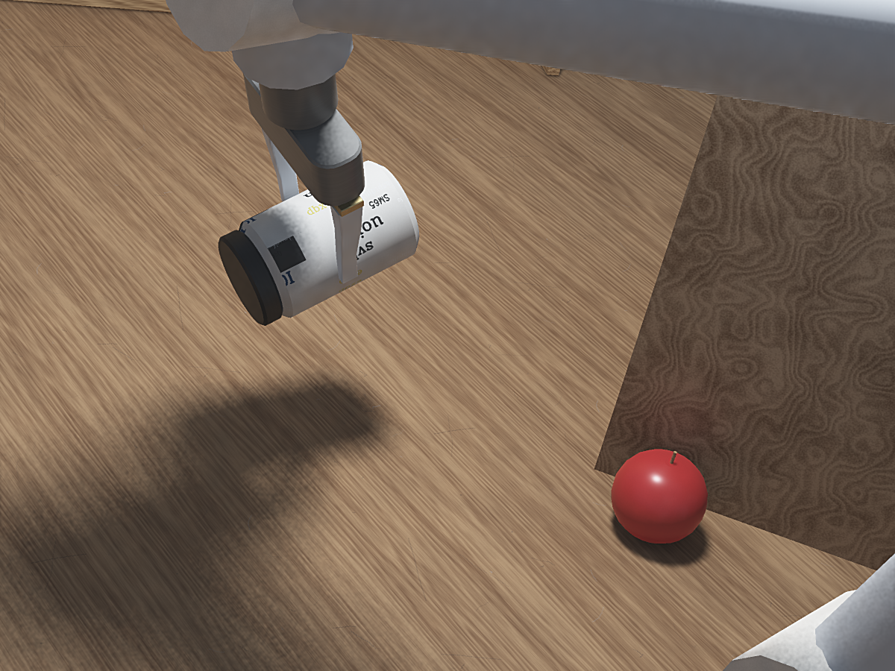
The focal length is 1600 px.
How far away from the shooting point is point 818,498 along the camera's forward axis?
3.880ft

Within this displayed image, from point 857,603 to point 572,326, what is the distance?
0.617 metres

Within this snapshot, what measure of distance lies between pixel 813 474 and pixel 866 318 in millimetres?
138

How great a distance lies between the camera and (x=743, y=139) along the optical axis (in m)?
1.059

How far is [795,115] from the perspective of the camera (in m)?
1.039

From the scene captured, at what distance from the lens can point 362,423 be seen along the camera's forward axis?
122.0cm

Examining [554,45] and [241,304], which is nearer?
[554,45]

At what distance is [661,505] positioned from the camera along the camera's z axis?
3.718 ft

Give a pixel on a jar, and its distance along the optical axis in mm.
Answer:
(303, 248), 1064 mm

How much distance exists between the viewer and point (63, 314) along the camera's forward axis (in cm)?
125.6

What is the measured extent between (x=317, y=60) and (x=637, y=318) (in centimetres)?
58.3

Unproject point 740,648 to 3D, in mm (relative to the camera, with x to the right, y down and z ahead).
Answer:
(202, 216, 1101)

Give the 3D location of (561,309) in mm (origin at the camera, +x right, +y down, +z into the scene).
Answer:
(100, -23, 1408)

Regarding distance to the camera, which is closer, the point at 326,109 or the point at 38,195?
the point at 326,109

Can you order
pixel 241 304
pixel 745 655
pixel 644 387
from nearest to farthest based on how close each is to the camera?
pixel 745 655 → pixel 644 387 → pixel 241 304

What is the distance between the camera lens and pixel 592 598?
111.2 centimetres

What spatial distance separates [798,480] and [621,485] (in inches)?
5.39

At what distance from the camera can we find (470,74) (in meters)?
1.761
